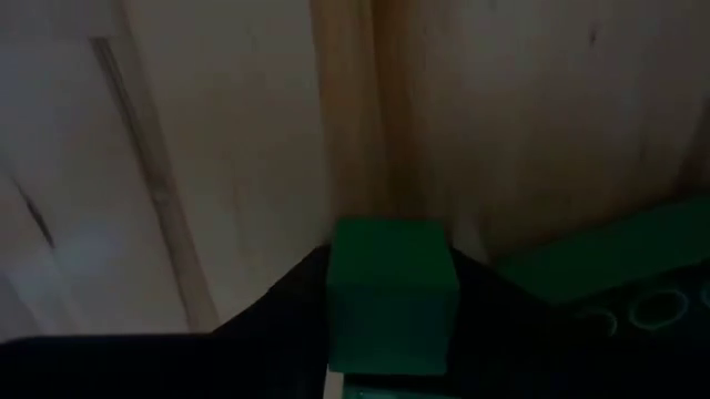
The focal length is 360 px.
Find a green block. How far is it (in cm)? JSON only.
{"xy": [393, 282], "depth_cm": 8.0}
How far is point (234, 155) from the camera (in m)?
0.096
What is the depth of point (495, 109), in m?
0.087
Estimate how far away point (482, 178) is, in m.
0.095
